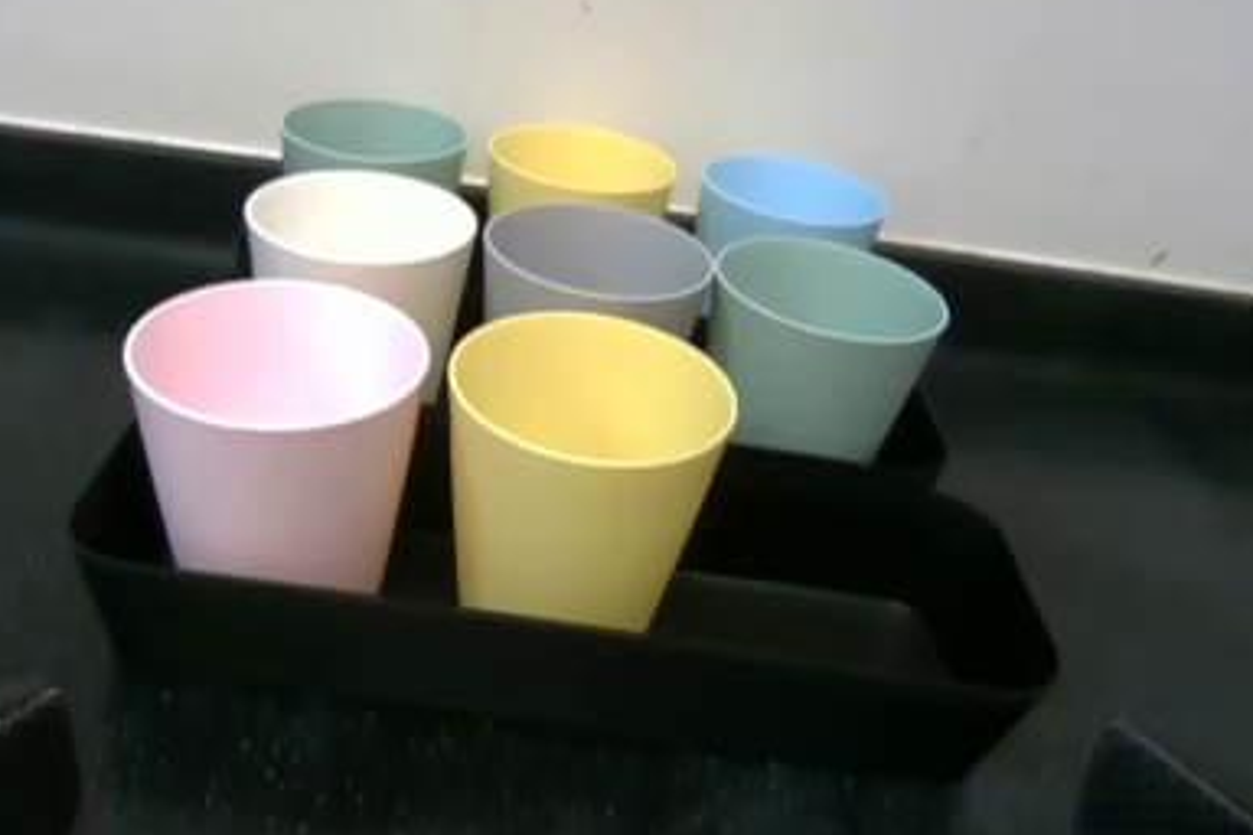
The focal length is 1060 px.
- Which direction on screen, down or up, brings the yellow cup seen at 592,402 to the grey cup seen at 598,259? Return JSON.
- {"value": "up"}
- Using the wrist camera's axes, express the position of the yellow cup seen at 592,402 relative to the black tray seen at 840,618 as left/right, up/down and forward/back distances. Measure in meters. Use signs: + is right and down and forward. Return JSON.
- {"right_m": -0.084, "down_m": -0.070, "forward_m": -0.033}
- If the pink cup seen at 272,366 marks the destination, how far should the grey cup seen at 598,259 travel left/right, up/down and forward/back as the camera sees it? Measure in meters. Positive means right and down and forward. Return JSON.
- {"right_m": -0.101, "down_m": 0.045, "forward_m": -0.078}
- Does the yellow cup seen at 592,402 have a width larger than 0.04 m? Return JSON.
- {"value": true}
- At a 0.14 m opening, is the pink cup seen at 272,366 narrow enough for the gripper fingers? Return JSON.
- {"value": true}
